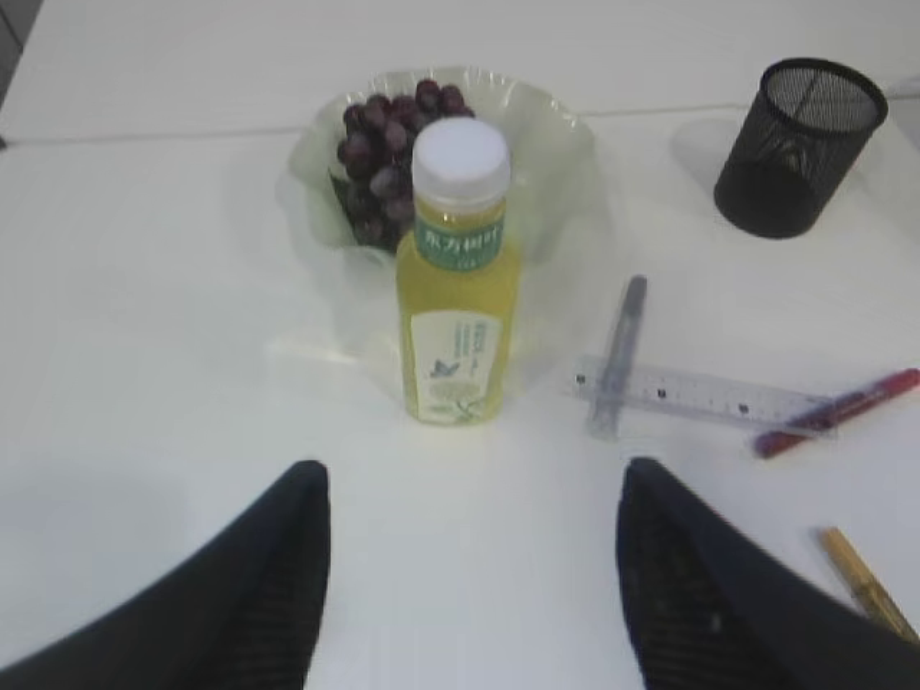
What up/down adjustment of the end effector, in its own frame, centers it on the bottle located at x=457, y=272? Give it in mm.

Move the gripper 23 millimeters down.

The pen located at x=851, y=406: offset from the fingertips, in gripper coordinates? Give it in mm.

Shift 239 millimeters right, 136 millimeters down and 296 millimeters forward.

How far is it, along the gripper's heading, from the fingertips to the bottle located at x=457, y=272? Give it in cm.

Close to 21.0 centimeters.

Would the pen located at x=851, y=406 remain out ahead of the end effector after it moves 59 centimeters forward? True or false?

False

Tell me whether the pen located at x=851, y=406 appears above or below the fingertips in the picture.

In the picture, the pen located at x=851, y=406 is above the fingertips.

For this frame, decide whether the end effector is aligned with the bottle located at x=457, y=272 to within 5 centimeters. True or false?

True

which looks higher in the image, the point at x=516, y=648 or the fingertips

In the image, the fingertips appear higher than the point at x=516, y=648.

